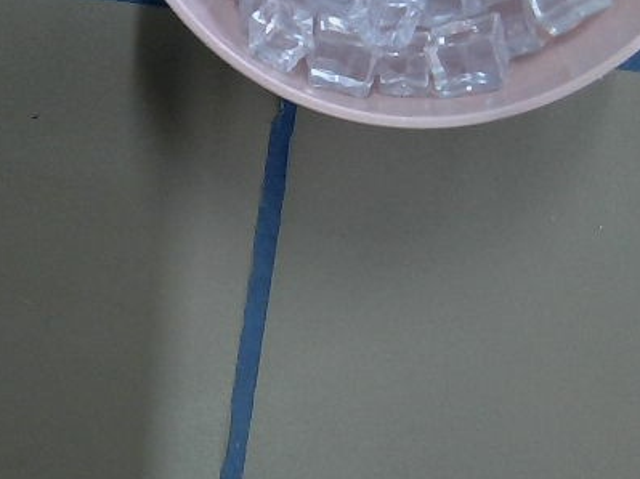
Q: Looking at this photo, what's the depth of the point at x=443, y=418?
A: 348 mm.
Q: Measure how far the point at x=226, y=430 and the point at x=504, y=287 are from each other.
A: 142 mm.
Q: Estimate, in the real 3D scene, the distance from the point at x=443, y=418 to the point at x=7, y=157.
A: 231 mm.
